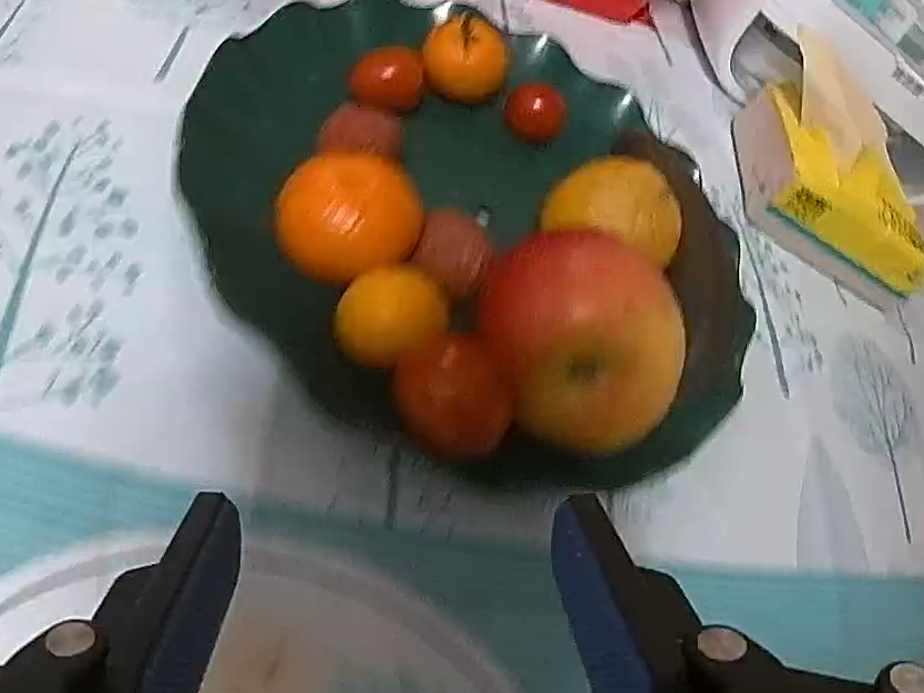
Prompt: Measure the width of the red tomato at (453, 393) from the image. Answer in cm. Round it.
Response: 3

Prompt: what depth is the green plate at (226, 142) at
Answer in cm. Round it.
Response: 23

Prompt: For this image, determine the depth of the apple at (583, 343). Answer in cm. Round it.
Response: 19

